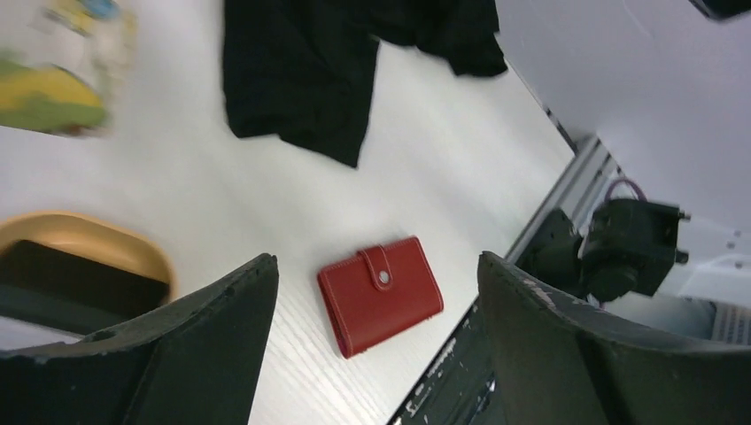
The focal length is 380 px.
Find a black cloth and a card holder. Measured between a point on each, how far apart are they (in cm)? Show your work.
Black cloth: at (301, 43), depth ≈ 34.5 cm
Card holder: at (379, 287), depth ≈ 32.4 cm
Difference across the image ≈ 22.7 cm
Depth difference = 34.5 − 32.4 = 2.1 cm
Distance = √(difference across the image² + depth difference²) = √(22.7² + 2.1²) = 22.8 cm
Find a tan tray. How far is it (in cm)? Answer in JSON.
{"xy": [79, 235], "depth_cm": 23.7}
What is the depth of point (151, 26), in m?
0.315
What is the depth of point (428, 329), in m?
0.362
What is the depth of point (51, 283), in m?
0.213
